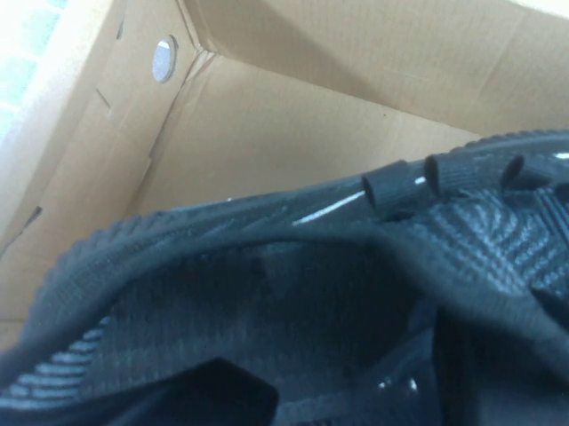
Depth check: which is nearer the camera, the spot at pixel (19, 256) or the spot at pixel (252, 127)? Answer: spot at pixel (19, 256)
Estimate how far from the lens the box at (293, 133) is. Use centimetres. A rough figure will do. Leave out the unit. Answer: 35
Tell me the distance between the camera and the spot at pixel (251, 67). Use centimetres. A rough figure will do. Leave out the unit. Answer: 37
